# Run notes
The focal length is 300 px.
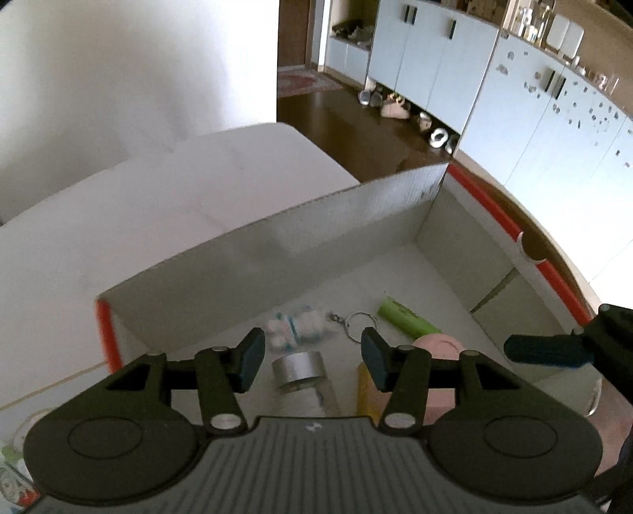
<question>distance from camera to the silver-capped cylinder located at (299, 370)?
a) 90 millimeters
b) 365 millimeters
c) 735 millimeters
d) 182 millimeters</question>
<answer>d) 182 millimeters</answer>
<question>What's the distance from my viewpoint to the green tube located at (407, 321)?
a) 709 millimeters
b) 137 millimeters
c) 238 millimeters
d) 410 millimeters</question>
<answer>c) 238 millimeters</answer>
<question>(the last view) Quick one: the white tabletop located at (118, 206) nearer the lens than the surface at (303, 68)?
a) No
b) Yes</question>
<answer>b) Yes</answer>
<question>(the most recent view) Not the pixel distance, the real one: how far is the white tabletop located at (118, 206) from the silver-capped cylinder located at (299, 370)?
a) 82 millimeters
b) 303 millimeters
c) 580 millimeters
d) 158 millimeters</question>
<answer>b) 303 millimeters</answer>
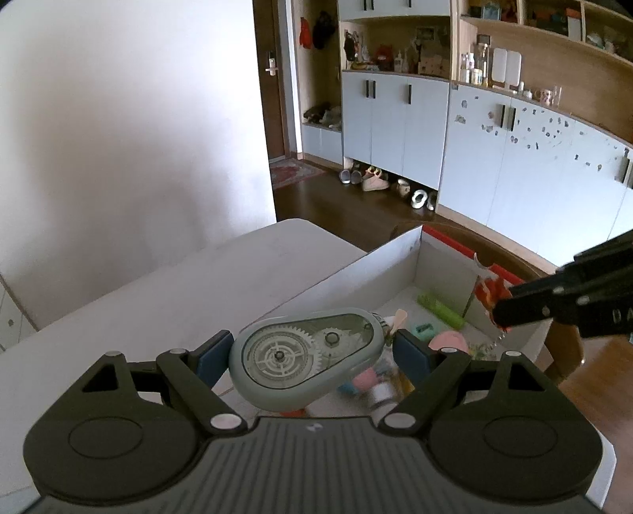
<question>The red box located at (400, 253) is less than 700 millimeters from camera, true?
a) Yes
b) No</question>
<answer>a) Yes</answer>
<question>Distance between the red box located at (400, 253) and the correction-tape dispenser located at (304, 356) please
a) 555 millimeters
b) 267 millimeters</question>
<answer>b) 267 millimeters</answer>
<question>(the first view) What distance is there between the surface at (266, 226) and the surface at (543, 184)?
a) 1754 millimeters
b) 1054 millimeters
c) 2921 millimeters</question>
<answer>a) 1754 millimeters</answer>
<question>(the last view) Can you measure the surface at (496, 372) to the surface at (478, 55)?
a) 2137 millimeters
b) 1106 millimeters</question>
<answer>a) 2137 millimeters</answer>
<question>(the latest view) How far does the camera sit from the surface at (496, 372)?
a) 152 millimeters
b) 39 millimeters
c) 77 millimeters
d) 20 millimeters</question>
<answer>c) 77 millimeters</answer>
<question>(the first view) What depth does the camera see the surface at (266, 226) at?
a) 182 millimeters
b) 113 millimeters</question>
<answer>a) 182 millimeters</answer>
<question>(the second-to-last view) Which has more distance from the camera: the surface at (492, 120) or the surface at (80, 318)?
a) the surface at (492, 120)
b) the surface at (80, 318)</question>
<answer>a) the surface at (492, 120)</answer>
